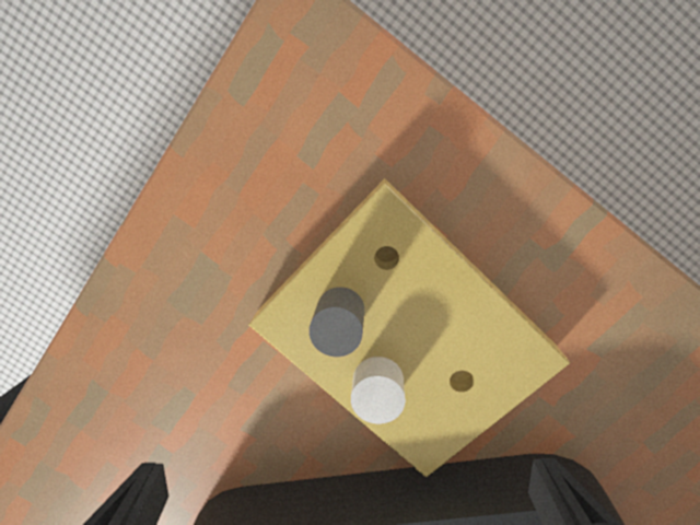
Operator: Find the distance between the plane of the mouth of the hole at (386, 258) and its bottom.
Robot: 1.2 cm.
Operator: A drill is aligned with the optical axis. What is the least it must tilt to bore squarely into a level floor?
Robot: 17°.
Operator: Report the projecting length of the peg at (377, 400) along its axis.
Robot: 1.6 cm.
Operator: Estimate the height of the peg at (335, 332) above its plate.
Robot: 2.2 cm.
